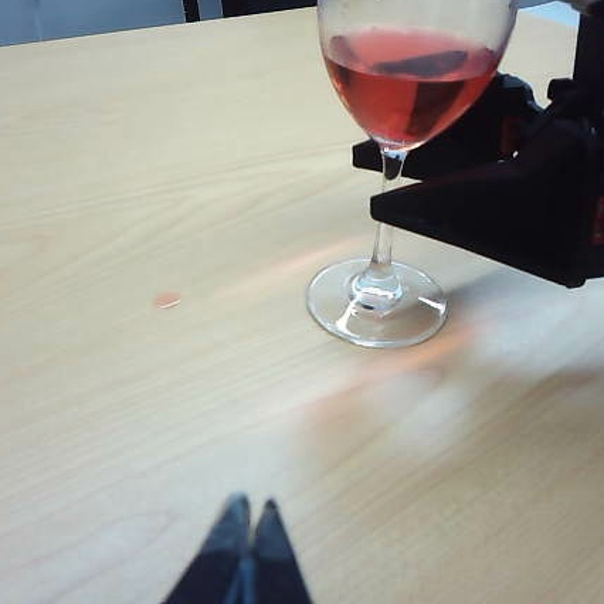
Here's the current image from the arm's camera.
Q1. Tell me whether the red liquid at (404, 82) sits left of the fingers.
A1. no

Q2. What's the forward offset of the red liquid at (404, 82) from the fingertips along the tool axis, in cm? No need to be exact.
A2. 16 centimetres

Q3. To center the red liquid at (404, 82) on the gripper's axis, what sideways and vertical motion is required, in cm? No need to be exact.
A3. right by 4 centimetres / up by 3 centimetres

